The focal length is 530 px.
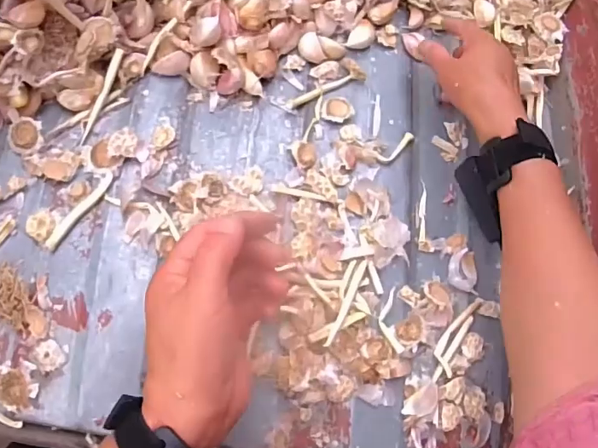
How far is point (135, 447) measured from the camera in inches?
9.03

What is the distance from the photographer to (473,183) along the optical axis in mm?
401

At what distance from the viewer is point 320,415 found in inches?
13.75

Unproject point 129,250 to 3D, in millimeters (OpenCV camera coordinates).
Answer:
(-117, 17, 349)

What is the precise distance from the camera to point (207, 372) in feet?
0.798

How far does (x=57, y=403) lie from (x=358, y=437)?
0.692 ft

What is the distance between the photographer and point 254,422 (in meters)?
0.331

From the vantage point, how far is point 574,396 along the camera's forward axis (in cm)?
25.9

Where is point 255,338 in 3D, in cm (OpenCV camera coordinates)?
(-3.0, 7.9, 35.4)

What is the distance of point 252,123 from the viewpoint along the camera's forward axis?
409 mm

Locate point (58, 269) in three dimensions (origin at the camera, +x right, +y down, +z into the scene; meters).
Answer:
(-0.167, 0.029, 0.338)

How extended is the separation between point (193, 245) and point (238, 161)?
0.444 feet

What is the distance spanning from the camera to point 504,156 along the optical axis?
34.4cm

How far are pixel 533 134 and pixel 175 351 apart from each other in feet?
0.885

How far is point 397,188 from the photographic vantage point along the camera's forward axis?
1.382 ft
